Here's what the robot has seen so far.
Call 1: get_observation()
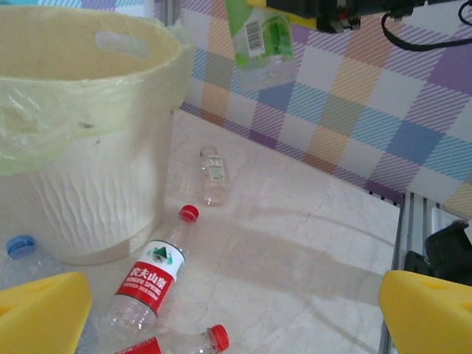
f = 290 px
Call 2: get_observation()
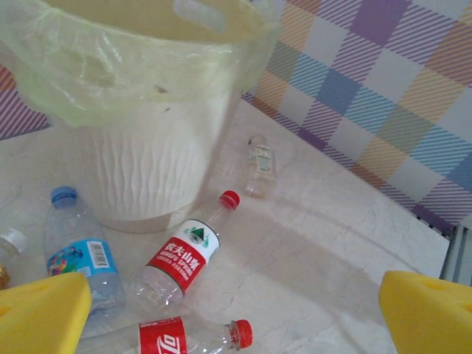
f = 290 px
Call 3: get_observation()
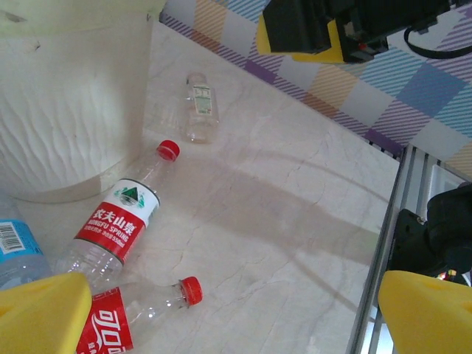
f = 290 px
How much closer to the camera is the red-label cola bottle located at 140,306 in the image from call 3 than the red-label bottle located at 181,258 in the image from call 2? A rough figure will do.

5 cm.

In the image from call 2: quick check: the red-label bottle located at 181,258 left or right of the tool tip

Left.

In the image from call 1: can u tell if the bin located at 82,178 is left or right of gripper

Left.

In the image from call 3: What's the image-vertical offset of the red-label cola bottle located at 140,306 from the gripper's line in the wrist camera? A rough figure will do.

Down: 19 cm.

